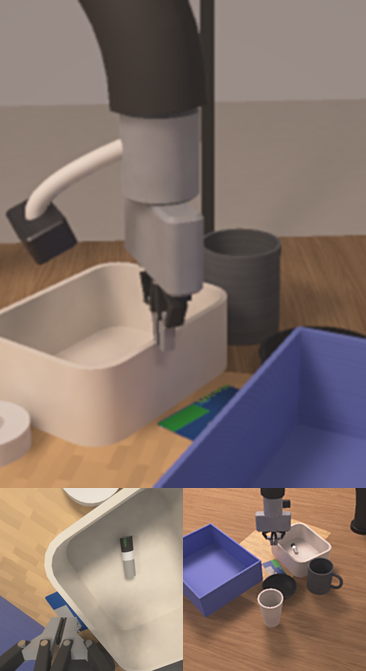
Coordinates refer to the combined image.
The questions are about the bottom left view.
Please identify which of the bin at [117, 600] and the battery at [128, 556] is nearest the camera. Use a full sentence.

Checking the bin at [117, 600] against the battery at [128, 556], the one with less depth is the battery.

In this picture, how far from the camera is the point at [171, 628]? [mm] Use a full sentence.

In this image, the depth of the point at [171, 628] is roughly 169 millimeters.

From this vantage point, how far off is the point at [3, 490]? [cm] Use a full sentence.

The z-distance from the camera to the point at [3, 490] is 12.8 centimeters.

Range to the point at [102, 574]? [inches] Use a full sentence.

The distance between the lens and the point at [102, 574] is 6.5 inches.

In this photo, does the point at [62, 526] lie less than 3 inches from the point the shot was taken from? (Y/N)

N

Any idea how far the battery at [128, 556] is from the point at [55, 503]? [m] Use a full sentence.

Going straight from the battery at [128, 556] to the point at [55, 503] covers 0.103 meters.

